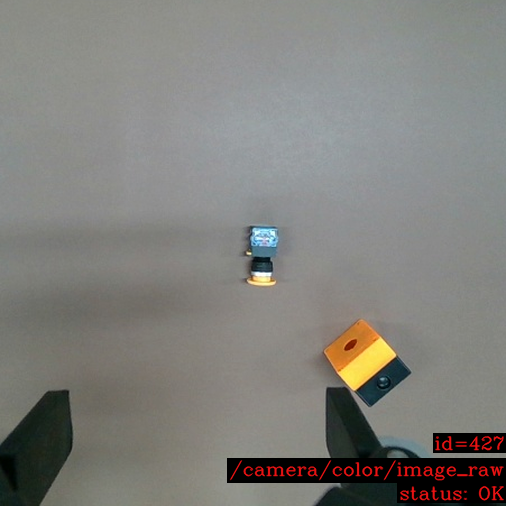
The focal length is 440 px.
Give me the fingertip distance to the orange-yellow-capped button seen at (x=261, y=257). That's about 0.416 m.
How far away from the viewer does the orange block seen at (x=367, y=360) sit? It's 0.542 m away.
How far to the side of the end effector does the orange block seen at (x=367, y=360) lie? It's 0.190 m right.
